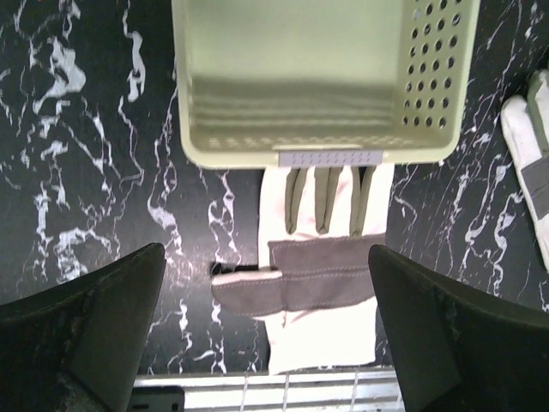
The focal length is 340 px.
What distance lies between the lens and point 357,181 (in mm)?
326

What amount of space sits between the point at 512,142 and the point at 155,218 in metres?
0.381

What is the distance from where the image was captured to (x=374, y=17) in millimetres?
299

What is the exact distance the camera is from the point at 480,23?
325 mm

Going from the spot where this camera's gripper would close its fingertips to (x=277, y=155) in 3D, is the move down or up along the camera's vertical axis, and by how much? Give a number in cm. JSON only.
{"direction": "up", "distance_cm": 5.5}

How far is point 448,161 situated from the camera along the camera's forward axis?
1.173 feet

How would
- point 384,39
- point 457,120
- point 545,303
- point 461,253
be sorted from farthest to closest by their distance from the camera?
point 545,303 > point 461,253 > point 384,39 > point 457,120

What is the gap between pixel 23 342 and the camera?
65 millimetres

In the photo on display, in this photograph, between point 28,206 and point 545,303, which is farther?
point 545,303

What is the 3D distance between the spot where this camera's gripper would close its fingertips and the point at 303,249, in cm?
19.3

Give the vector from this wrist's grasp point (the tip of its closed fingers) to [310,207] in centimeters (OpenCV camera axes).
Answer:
(4.2, -2.0, 17.8)

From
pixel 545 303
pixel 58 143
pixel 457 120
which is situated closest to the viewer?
pixel 457 120

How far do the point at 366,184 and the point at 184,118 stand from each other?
192 millimetres

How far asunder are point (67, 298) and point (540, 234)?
0.501m

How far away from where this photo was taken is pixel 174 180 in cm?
30.5

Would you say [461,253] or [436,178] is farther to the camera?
[461,253]

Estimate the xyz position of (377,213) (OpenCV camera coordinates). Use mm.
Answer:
(112, 4, 347)

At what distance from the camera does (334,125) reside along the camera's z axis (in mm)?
319

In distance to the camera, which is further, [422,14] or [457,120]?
[422,14]

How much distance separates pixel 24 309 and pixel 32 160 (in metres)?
0.255

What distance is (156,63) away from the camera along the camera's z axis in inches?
10.88

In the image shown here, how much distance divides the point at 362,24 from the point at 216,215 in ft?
0.715

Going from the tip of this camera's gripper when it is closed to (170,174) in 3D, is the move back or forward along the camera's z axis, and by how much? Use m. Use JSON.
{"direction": "forward", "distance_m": 0.153}

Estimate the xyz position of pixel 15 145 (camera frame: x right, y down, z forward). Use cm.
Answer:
(-20.6, -5.2, 27.1)

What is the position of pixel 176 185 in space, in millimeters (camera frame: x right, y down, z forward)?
(-83, -21, 306)

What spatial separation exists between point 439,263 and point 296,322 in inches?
7.25

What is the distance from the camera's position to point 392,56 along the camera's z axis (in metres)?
0.311
